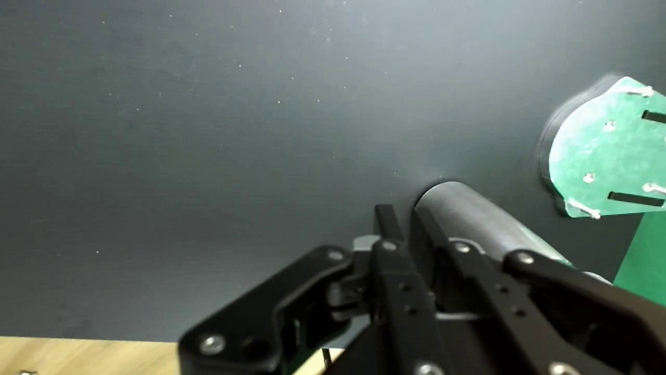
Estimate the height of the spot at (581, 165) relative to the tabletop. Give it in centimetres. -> 2.1 cm
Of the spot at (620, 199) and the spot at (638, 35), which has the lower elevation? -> the spot at (638, 35)
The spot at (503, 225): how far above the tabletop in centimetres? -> 13.7 cm
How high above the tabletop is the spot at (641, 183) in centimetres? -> 2.1 cm
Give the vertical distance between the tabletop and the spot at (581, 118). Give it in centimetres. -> 2.1 cm
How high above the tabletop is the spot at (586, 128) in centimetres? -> 2.1 cm
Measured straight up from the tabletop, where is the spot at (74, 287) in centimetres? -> 0.0 cm
